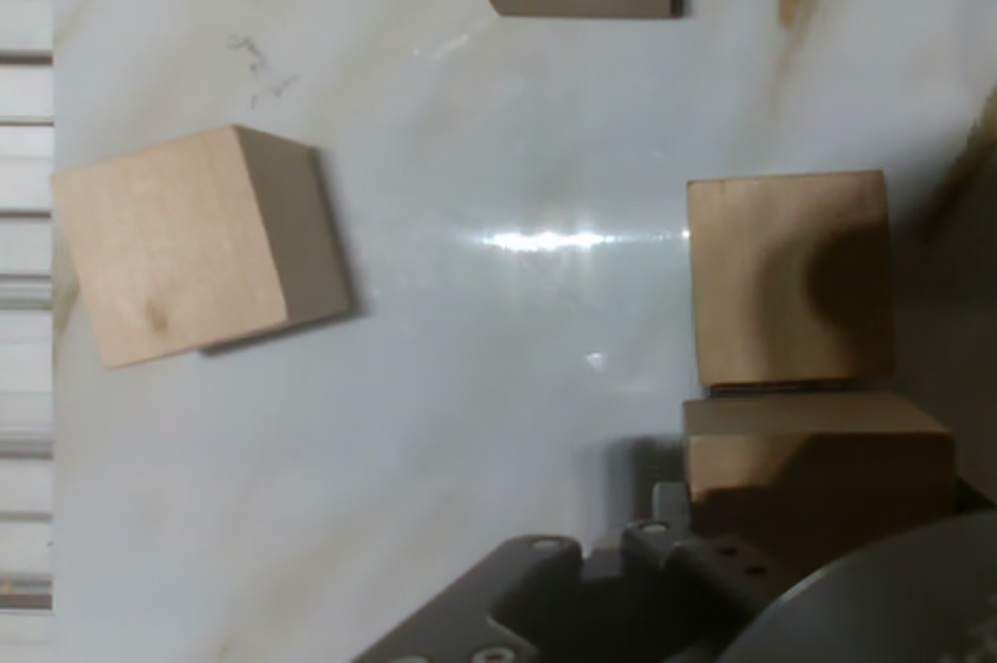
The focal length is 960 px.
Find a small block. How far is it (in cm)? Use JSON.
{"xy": [788, 232], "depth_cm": 23.3}
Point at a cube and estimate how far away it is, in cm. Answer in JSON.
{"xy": [822, 471], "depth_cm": 17.4}
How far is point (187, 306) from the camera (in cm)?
23.6
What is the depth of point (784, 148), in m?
0.281
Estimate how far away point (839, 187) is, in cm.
23.2
